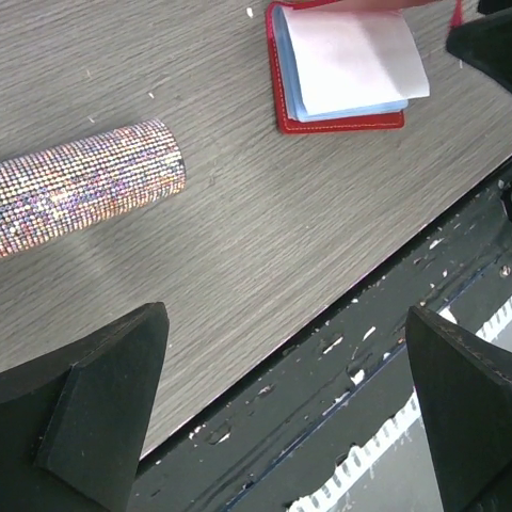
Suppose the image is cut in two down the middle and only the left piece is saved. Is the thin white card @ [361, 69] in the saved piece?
no
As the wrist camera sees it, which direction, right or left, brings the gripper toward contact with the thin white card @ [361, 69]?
right
